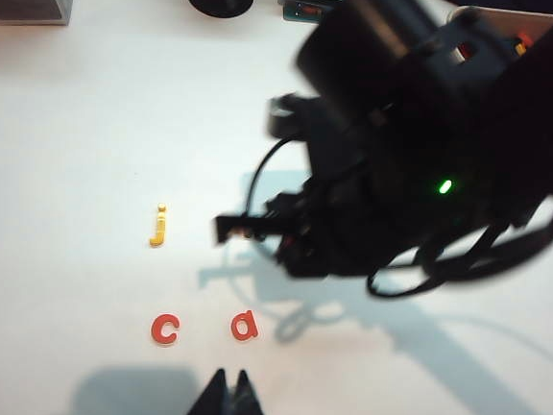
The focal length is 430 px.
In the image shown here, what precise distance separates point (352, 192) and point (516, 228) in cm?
9.2

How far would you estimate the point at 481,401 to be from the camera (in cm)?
38.0

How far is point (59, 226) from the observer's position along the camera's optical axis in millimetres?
398

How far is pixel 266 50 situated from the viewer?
53.1 cm

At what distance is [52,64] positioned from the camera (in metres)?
0.48

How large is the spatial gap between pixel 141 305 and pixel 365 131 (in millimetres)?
269

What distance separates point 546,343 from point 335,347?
0.670 feet

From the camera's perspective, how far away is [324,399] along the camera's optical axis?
0.36m

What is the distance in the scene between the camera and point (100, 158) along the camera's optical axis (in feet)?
1.42

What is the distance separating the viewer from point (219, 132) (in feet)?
1.54

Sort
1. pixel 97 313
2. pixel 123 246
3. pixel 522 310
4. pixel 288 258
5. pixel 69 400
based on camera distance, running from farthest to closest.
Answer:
pixel 522 310 → pixel 123 246 → pixel 97 313 → pixel 69 400 → pixel 288 258

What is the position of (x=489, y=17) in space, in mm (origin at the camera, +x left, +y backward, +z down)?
(-265, -551, -237)

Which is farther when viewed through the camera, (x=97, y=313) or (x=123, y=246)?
(x=123, y=246)

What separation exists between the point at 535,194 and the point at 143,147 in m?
0.38

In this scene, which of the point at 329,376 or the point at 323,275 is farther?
the point at 329,376

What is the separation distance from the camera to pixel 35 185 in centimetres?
41.2

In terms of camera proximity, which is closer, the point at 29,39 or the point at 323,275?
the point at 323,275

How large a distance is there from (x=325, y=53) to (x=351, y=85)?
0.057 ft

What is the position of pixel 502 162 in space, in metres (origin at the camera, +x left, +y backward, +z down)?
(-0.076, -0.147, -0.015)

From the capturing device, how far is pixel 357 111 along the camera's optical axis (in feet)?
0.61

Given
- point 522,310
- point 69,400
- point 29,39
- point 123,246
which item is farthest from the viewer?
point 29,39

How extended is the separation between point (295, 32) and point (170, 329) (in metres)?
0.39

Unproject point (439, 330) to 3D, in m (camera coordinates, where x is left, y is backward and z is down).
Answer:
(-0.150, -0.403, 0.114)
